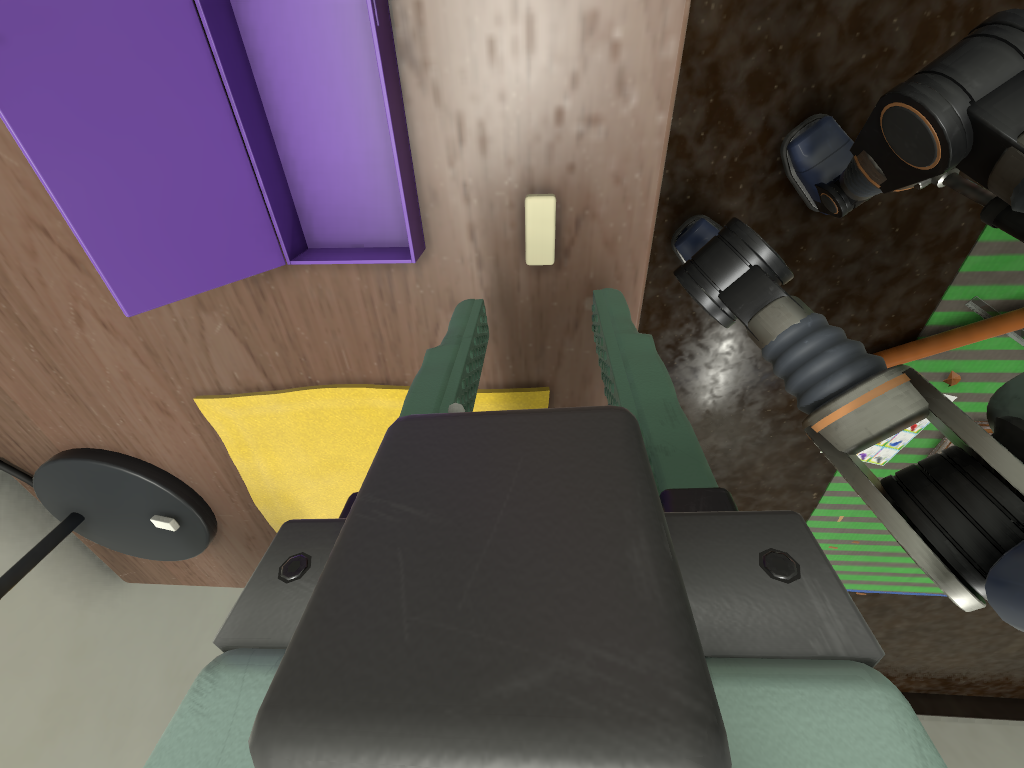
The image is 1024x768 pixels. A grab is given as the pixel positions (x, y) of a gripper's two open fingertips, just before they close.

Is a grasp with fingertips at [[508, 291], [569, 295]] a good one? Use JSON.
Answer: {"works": false, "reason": "misses"}

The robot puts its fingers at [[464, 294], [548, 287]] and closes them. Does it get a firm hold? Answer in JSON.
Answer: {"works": false, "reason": "misses"}

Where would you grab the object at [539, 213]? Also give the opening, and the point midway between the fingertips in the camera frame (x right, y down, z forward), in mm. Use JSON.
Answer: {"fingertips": [[506, 228], [573, 227]], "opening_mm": 36, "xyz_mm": [15, -84, 225]}

